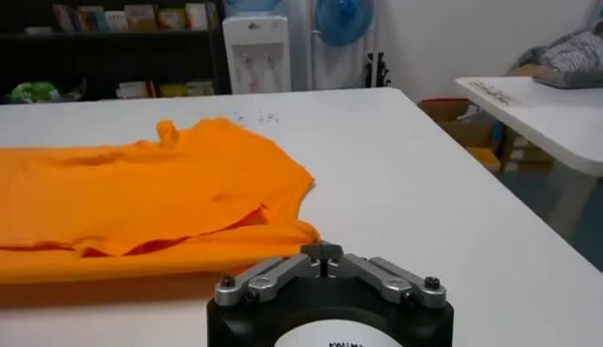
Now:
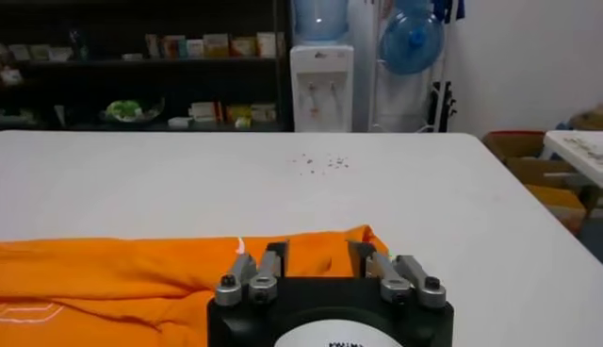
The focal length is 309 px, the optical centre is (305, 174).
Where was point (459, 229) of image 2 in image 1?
[379, 161]
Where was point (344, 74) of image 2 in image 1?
[280, 45]
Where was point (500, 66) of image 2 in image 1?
[427, 37]
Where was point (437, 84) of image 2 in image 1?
[371, 55]
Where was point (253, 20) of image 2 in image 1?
out of view
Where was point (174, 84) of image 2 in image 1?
[96, 62]
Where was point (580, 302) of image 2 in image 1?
[474, 203]
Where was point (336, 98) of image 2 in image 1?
[274, 71]
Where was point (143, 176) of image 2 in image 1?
[57, 143]
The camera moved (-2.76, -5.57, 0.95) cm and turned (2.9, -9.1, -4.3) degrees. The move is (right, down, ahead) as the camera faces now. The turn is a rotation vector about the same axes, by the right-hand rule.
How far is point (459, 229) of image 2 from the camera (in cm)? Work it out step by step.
Same point in image 1: (379, 161)
Lens distortion: small
With the camera's turn undone = (379, 161) rotated by (-2.9, 9.1, 4.3) degrees = (434, 184)
Disparity in y = 184 - 229 = -45 px
Pixels from centre = 184 - 174 = 10 px
Depth = (focal length × move down - pixels from centre × move ahead) / disparity = (309 × (-5.57) - 10 × 0.95) / (-45) = (-1721.13 - 9.5) / (-45) = -1730.63 / (-45) = 38.5 cm
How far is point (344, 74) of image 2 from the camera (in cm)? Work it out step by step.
Same point in image 1: (280, 45)
Lens distortion: small
With the camera's turn undone = (280, 45) rotated by (-2.9, 9.1, 4.3) degrees = (338, 63)
Disparity in y = 63 - 74 = -11 px
Pixels from centre = 63 - 174 = -111 px
Depth = (focal length × move down - pixels from centre × move ahead) / disparity = (309 × (-5.57) - (-111) × 0.95) / (-11) = (-1721.13 - (-105.45)) / (-11) = -1615.68 / (-11) = 146.9 cm
